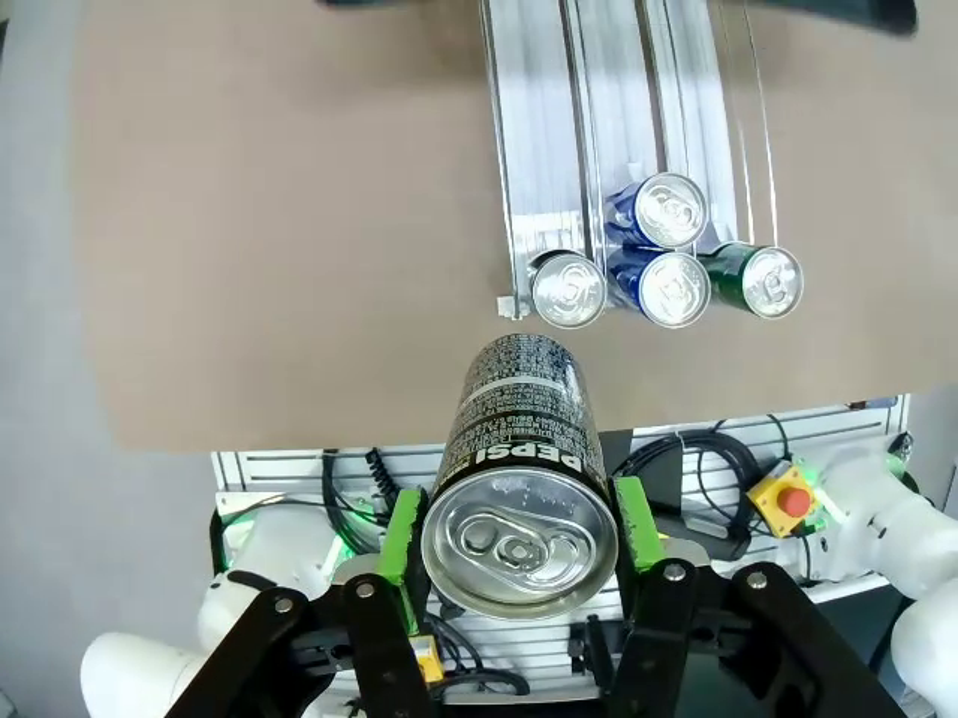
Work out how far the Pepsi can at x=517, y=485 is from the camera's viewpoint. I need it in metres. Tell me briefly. The Pepsi can at x=517, y=485 lies at roughly 0.13 metres from the camera.
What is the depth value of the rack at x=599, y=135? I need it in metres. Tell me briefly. The depth of the rack at x=599, y=135 is 0.45 metres.
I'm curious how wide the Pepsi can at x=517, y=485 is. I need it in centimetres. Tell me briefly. The Pepsi can at x=517, y=485 is roughly 4 centimetres across.
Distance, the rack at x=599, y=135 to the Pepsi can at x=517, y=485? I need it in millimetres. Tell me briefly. The straight-line distance between the rack at x=599, y=135 and the Pepsi can at x=517, y=485 is 414 millimetres.
